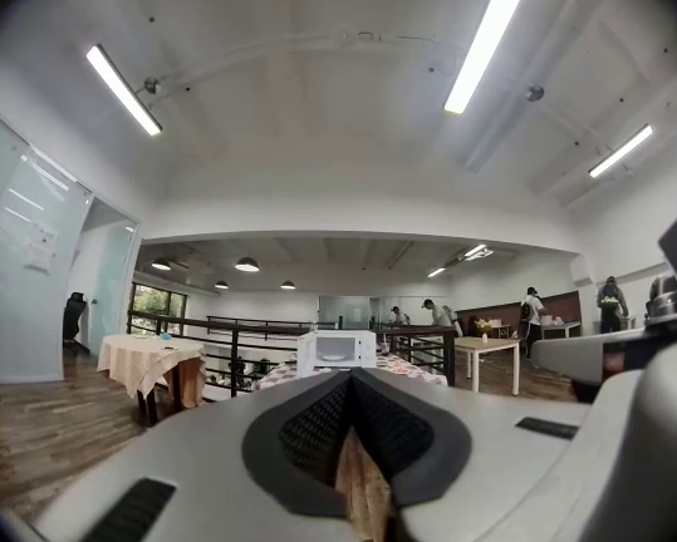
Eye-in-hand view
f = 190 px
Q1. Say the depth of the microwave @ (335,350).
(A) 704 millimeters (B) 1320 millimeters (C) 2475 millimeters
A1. (B) 1320 millimeters

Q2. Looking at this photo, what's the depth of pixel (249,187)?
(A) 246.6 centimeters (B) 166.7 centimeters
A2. (A) 246.6 centimeters

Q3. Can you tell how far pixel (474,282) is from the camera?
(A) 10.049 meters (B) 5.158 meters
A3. (B) 5.158 meters

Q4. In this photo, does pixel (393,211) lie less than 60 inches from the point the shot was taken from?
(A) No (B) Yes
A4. (A) No

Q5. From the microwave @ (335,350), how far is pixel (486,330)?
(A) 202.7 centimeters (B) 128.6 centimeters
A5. (A) 202.7 centimeters

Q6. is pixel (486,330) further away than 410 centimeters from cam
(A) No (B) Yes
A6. (A) No

